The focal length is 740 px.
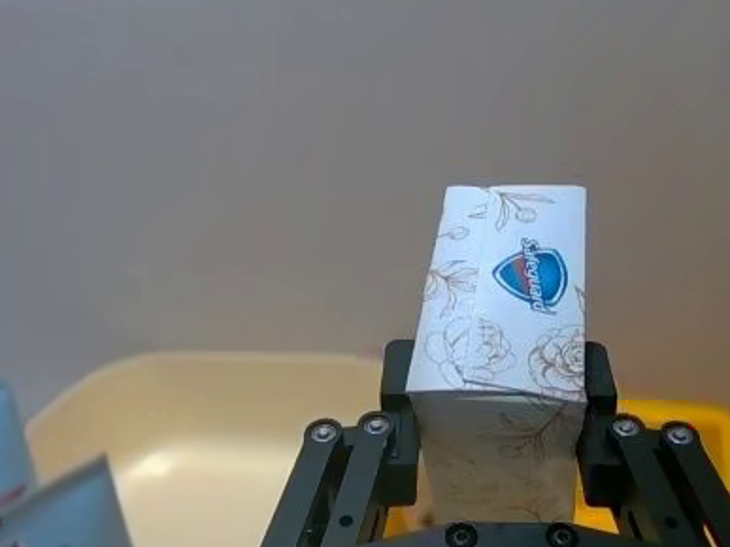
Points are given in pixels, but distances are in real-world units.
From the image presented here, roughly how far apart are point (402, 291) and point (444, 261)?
28.3 centimetres

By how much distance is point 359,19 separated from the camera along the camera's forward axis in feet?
1.22

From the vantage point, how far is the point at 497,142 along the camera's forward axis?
378mm

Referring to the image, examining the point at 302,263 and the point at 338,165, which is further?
the point at 302,263

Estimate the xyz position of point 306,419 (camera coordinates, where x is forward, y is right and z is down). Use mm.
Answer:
(515, -38, 98)

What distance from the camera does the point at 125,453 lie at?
21.91 inches

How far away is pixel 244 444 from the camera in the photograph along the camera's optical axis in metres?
0.54

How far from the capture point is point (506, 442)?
15.8 cm

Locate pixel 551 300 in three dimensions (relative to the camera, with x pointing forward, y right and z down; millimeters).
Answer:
(157, 40, 6)

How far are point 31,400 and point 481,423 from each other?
0.57m

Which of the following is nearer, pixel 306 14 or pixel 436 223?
pixel 306 14

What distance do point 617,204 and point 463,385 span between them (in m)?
0.25

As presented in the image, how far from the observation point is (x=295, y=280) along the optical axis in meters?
0.47

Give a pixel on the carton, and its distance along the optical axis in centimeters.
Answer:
(506,314), 15.7 centimeters

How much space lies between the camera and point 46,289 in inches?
22.23

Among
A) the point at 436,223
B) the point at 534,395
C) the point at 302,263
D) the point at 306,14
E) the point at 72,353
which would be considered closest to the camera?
the point at 534,395

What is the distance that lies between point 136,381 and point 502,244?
43.6cm

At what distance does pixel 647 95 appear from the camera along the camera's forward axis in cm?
33.7
